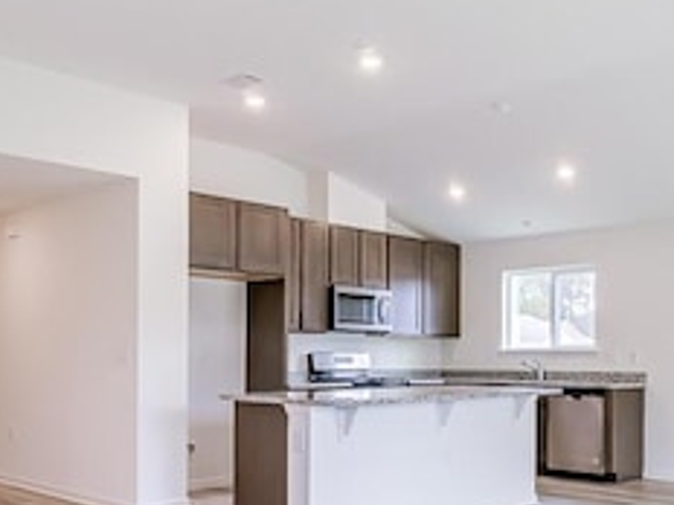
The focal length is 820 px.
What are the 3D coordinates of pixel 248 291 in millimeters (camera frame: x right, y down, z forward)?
(-715, 386, 7569)

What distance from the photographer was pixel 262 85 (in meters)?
5.60

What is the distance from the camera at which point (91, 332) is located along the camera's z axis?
20.4 feet

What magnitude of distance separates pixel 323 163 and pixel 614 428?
11.3ft

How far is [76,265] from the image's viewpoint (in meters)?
6.43

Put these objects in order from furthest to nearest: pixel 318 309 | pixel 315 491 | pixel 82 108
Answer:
pixel 318 309
pixel 82 108
pixel 315 491

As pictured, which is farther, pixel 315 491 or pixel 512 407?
pixel 512 407

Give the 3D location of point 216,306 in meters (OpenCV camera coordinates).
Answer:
(-0.96, 0.50, 7.36)

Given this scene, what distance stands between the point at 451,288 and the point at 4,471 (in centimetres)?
442

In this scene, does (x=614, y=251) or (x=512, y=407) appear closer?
(x=512, y=407)

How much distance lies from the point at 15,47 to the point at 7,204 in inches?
81.6

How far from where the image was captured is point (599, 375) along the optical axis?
739 centimetres

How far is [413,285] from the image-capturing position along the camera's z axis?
8253 mm

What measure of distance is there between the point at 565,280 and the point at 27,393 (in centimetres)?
484

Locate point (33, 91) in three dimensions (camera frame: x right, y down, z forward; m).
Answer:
(-1.72, -0.91, 5.47)

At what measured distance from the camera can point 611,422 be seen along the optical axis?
6.76 metres

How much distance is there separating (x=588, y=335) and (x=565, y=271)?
0.68 metres

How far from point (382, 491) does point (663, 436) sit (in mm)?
3305

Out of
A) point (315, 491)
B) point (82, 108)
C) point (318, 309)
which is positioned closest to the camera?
point (315, 491)

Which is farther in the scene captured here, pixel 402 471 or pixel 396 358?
pixel 396 358

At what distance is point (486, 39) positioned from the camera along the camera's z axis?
4.61m

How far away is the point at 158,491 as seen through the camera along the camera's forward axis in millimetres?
5798

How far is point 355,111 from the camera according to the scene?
5.98 meters
